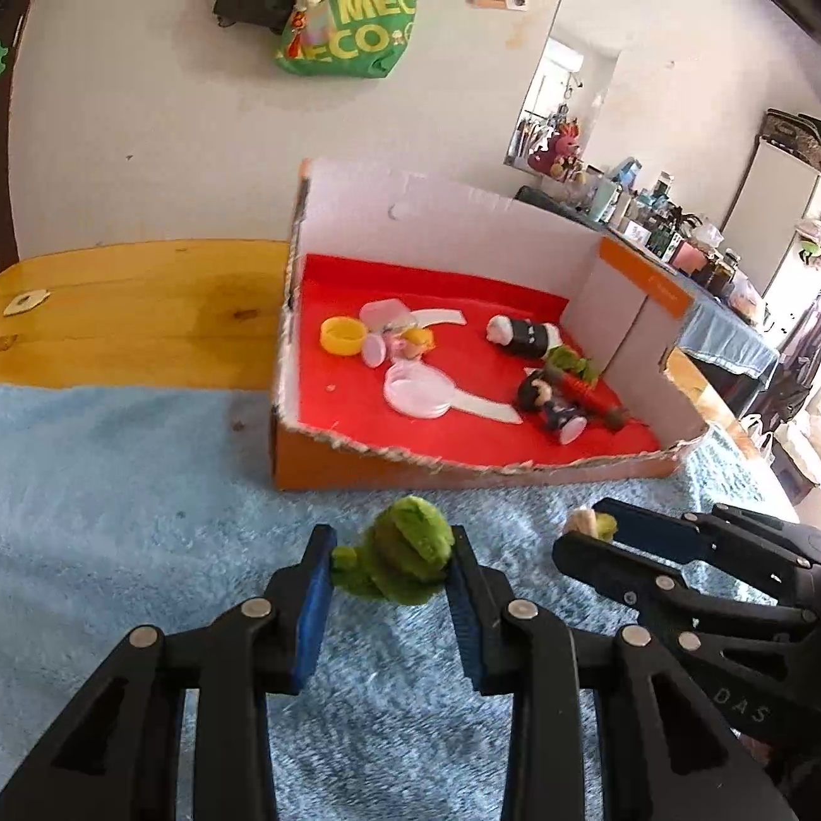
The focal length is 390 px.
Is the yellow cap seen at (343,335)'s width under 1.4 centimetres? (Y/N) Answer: N.
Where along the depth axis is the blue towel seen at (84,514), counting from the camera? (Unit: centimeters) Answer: 13.2 centimetres.
